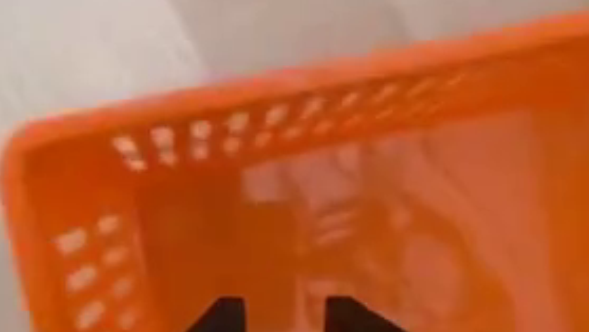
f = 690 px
Check whether the distance from the camera to the spot at <488, 218> is below 12 centimetres. Return a boolean. Answer: False
What's the distance to the spot at <267, 242> from the camera position? Round it. Write numbers in words. Answer: Fifteen centimetres.
How far into the scene is the spot at <77, 271>, counting from the camera? Round it. Write numbers in words. Answer: Twelve centimetres.
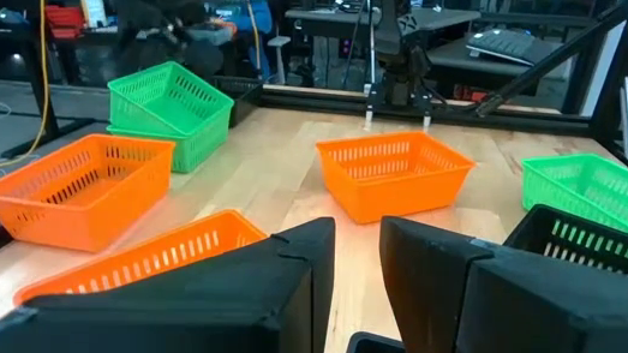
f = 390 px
Check whether the distance from the camera to the spot at <264, 54> is below 100 centimetres. Return a boolean. Answer: False
What's the distance to the spot at <426, 210> from the camera position? Round it. Write numbers in words. Answer: Fifty-two centimetres.
How far into the scene is the spot at <154, 251>, counting from the camera? Round it. Write numbers in words. Answer: Thirty-four centimetres.
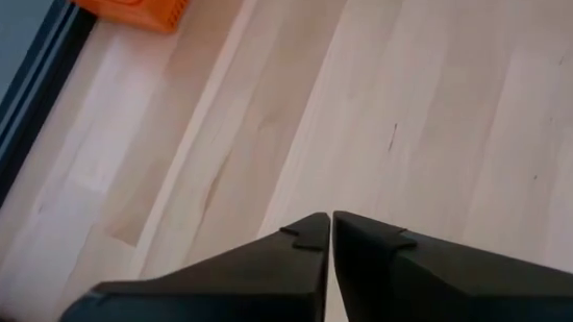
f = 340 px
Check whether the distance from the camera to the spot at <231, 47> is below 80 centimetres. Return a boolean. Answer: True
What's the distance to the spot at <237, 150> from the camera position? Round it. Write numbers in words. Answer: Thirty-three centimetres.
How far into the scene is the spot at <49, 42>, counting from the camera? Round it. Write numbers in words. Answer: Forty centimetres.
